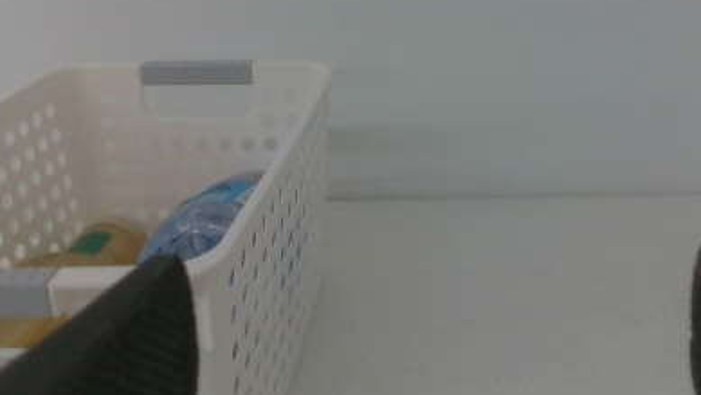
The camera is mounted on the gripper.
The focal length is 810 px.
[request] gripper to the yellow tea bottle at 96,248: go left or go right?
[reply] left
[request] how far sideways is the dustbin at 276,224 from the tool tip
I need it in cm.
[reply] 6.9cm left
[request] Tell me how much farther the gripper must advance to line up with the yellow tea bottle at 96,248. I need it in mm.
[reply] around 328mm
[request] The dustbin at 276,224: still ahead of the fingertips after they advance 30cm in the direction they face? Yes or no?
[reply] no
